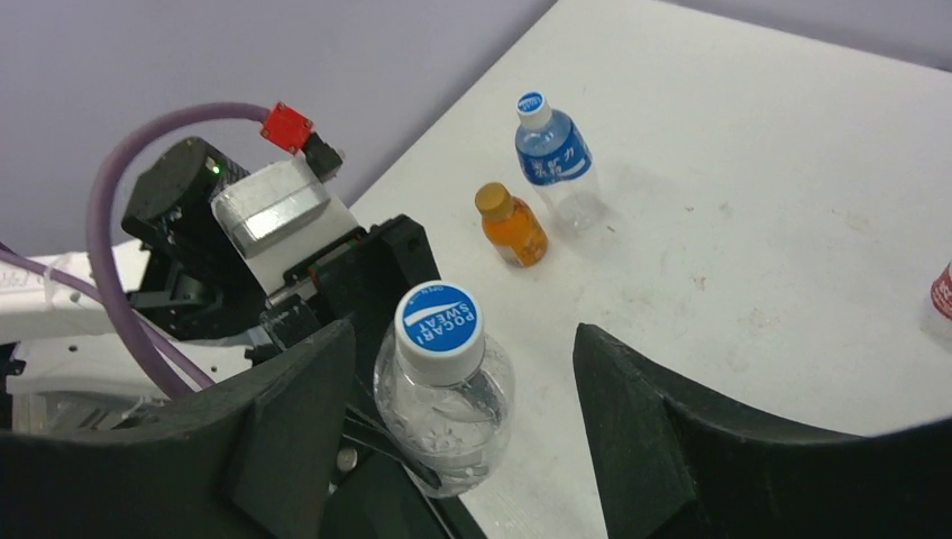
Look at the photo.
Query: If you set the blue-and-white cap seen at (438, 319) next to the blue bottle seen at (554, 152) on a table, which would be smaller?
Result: The blue-and-white cap.
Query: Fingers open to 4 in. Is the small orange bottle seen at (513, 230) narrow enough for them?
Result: Yep.
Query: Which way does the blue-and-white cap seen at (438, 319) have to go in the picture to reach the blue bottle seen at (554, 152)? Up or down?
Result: Up.
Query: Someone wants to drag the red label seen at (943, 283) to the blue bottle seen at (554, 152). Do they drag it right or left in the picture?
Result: Left.
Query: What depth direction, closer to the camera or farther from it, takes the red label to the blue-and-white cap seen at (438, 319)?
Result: Closer.
